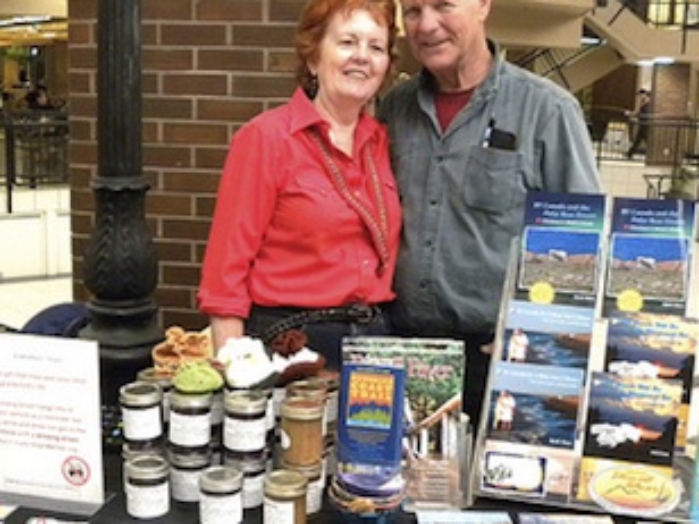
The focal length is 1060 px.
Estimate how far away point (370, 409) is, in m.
2.043
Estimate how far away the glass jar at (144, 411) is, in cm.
201.8
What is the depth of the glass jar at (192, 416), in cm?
203.1
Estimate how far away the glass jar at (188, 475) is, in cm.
209.6
